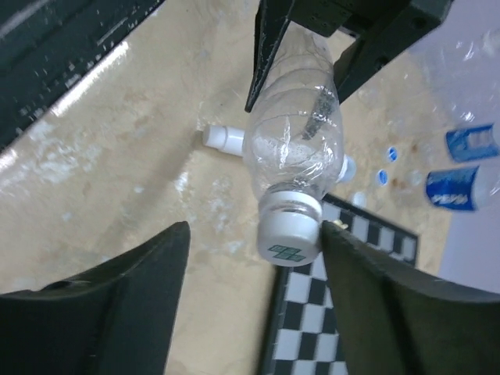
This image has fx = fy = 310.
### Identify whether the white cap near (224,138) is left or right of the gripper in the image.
left

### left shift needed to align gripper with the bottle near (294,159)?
no

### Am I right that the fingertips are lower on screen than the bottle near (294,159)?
yes

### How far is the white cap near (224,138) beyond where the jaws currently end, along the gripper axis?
19.0 cm

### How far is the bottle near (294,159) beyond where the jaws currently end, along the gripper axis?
2.8 cm

